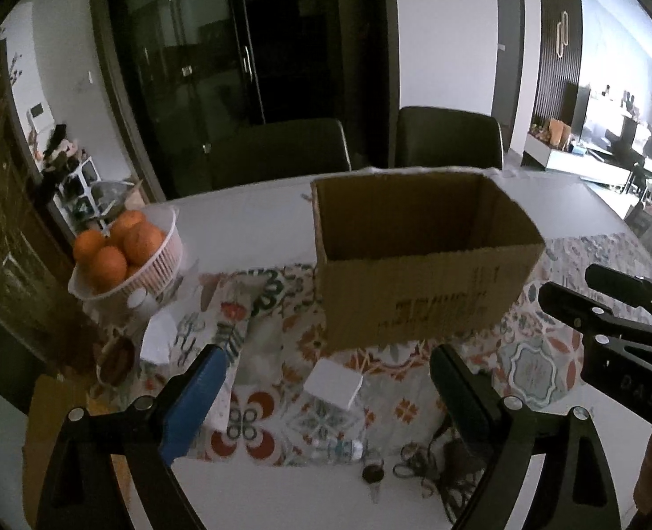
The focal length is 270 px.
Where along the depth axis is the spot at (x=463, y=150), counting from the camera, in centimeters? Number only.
75.0
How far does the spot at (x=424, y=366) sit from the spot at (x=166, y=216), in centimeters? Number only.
51.4
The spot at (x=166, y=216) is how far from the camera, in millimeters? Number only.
470
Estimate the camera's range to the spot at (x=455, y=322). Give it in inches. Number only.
11.5
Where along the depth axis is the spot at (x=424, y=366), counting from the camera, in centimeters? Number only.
29.7
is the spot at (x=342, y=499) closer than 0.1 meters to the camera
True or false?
False
